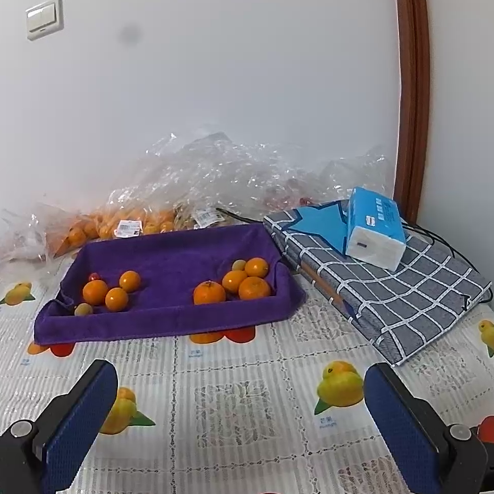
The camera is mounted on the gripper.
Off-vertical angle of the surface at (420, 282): 78 degrees
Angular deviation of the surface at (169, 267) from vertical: 89 degrees
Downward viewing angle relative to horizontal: 31 degrees
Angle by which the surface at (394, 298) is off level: 10 degrees
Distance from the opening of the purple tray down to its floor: 1.2in
